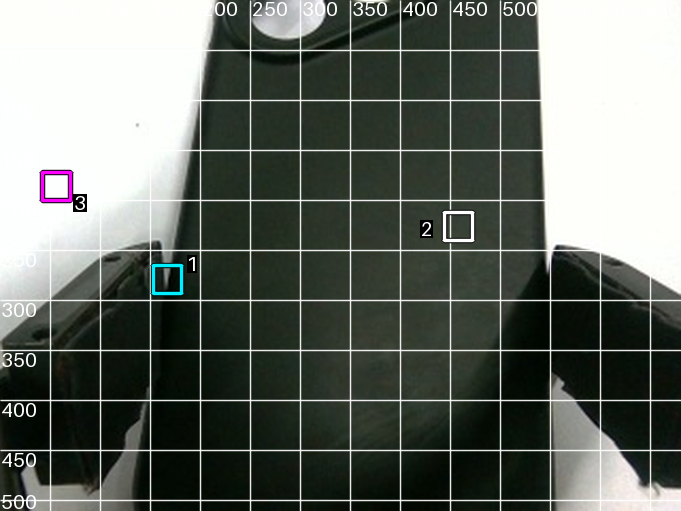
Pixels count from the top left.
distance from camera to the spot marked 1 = 9.0 cm.
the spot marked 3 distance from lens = 10.3 cm.
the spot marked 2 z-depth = 9.1 cm.
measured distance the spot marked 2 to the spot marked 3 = 9.0 cm.
